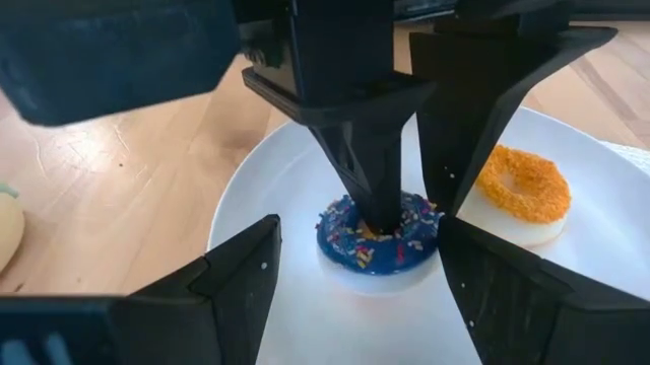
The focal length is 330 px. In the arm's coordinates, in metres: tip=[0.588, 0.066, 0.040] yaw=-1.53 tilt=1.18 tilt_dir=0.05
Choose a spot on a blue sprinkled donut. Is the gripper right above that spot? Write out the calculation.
Blue sprinkled donut: at (345, 248)
Where the gripper would land: (356, 238)
Offset right in the picture ≈ -0.004 m
Offset up in the picture ≈ -0.001 m
Picture right, in the arm's axes = (cos(yaw), sin(yaw)) = (cos(-1.53), sin(-1.53)) = (0.041, -0.999)
Picture up, in the arm's axes = (-sin(yaw), cos(yaw)) = (0.999, 0.041)
Move = offset right · picture right + offset up · picture up = -0.004 · (0.041, -0.999) + (-0.001) · (0.999, 0.041) = (-0.001, 0.004) m
New position = tip + move = (0.588, 0.066) + (-0.001, 0.004) = (0.587, 0.070) m
Length of the move = √((-0.001)² + 0.004²) = 0.004 m
Lined up (within 0.02 m)? 0.004 < 0.02, so yes
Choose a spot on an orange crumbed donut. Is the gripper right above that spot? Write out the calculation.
Orange crumbed donut: at (523, 188)
Where the gripper would land: (356, 238)
Offset right in the picture ≈ 0.074 m
Offset up in the picture ≈ 0.035 m
Picture right, in the arm's axes = (cos(yaw), sin(yaw)) = (cos(-1.53), sin(-1.53)) = (0.041, -0.999)
Picture up, in the arm's axes = (-sin(yaw), cos(yaw)) = (0.999, 0.041)
Move = offset right · picture right + offset up · picture up = 0.074 · (0.041, -0.999) + 0.035 · (0.999, 0.041) = (0.038, -0.072) m
New position = tip + move = (0.588, 0.066) + (0.038, -0.072) = (0.626, -0.006) m
Length of the move = √(0.038² + (-0.072)²) = 0.081 m
Lined up (within 0.02 m)? 0.081 ≥ 0.02, so no
